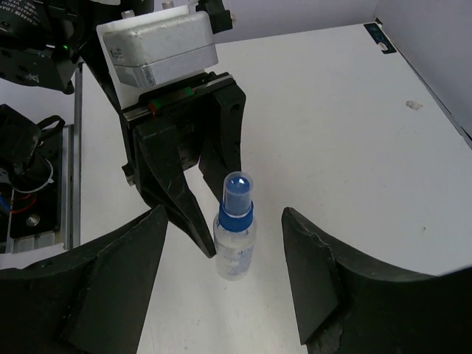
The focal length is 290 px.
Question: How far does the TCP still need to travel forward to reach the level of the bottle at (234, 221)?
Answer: roughly 1.3 cm

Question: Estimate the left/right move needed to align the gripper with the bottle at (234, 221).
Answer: right: 0.5 cm

